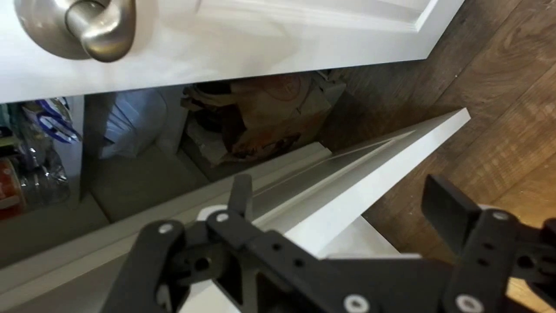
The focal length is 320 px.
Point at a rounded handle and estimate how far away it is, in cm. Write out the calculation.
Position in the image: (101, 25)
Opposite edges: (69, 31), (135, 31)
Size in the image = 135 - 69 = 66 px
Actual size: about 4.0 cm
Depth = focal length * actual size / size in the image = 320 * 4.0 / 66 = 19.4 cm
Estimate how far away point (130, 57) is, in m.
0.262
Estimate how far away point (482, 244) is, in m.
0.094
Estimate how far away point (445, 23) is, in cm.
85.8
